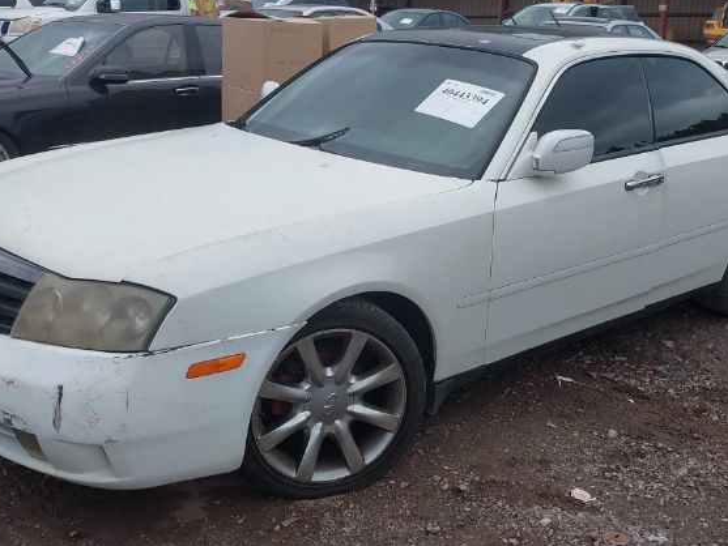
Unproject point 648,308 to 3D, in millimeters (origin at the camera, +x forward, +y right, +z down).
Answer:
(4171, 1326, 167)

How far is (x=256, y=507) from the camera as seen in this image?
3015 mm

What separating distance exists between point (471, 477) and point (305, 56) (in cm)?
399

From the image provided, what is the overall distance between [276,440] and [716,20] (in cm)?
2510

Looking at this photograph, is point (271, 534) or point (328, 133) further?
point (328, 133)

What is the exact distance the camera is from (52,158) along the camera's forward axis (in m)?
3.70

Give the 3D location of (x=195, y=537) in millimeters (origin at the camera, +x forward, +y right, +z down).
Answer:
(2856, -527, 827)

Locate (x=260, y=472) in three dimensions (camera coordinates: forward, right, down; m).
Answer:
(2.89, -0.33, 0.63)

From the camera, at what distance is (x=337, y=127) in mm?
3789

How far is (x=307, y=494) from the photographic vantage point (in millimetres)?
3010

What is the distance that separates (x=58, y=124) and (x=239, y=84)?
4.48 ft

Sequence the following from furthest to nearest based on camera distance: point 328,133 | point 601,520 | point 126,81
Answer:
point 126,81
point 328,133
point 601,520

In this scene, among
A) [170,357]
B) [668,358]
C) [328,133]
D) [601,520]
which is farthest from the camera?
[668,358]

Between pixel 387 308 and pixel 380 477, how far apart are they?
1.96 feet

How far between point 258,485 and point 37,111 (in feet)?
15.0

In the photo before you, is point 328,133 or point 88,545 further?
point 328,133

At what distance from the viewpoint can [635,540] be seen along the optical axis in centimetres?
292

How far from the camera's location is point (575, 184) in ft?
11.7

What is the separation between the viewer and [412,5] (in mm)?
39284

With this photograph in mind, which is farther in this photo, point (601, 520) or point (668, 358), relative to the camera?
point (668, 358)

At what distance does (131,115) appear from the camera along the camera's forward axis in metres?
6.99

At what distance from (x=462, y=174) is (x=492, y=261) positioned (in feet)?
1.13

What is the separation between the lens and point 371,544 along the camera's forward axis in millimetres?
2840
